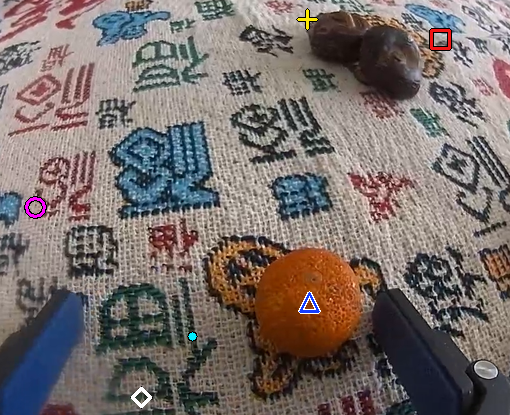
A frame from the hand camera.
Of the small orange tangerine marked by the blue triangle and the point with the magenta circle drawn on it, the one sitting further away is the point with the magenta circle drawn on it.
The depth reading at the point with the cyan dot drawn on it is 4.3 in.
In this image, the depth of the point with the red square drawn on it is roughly 8.9 in.
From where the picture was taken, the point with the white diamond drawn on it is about 3.8 in away.
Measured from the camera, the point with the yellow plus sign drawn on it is 8.9 in away.
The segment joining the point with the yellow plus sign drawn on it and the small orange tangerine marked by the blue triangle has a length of 8.1 in.
